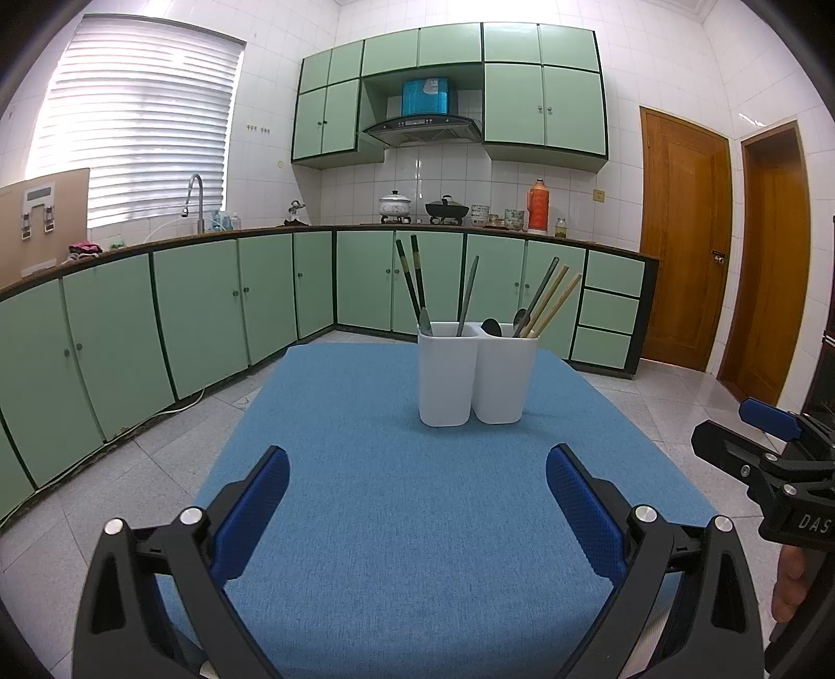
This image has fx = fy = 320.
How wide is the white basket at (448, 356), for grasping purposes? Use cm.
6.9 cm.
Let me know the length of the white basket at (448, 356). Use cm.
13.9 cm.
